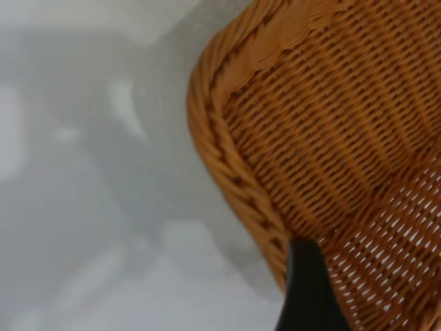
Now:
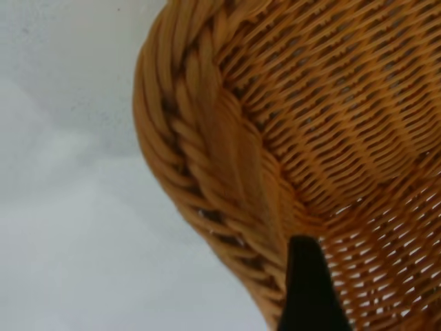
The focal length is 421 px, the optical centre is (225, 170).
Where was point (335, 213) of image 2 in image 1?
[318, 241]
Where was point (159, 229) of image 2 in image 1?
[176, 270]
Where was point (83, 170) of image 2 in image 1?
[116, 217]
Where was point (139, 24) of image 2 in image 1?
[159, 104]
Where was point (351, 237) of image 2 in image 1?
[333, 259]
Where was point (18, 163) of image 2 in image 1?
[67, 213]
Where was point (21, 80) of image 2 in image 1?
[75, 146]
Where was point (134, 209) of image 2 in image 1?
[156, 251]
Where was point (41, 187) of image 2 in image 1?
[83, 233]
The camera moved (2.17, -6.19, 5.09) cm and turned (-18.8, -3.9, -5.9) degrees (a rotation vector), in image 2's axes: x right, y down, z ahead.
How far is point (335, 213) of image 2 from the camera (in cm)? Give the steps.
Same point in image 1: (318, 241)
Lens distortion: small
With the camera's turn undone = (318, 241) rotated by (18.8, 3.9, 5.9) degrees = (347, 113)
Disparity in y = 113 − 213 = -100 px
Pixels from centre = 113 − 170 = -57 px
Depth = (focal length × move down − pixels from centre × move ahead) ÷ disparity = (421 × (-6.19) − (-57) × 5.09) ÷ (-100) = (-2605.99 − (-290.13)) ÷ (-100) = -2315.86 ÷ (-100) = 23.2 cm
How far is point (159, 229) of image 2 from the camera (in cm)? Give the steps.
Same point in image 1: (176, 270)
Lens distortion: small
With the camera's turn undone = (176, 270) rotated by (18.8, 3.9, 5.9) degrees = (203, 126)
Disparity in y = 126 − 229 = -103 px
Pixels from centre = 126 − 170 = -44 px
Depth = (focal length × move down − pixels from centre × move ahead) ÷ disparity = (421 × (-6.19) − (-44) × 5.09) ÷ (-103) = (-2605.99 − (-223.96)) ÷ (-103) = -2382.03 ÷ (-103) = 23.1 cm
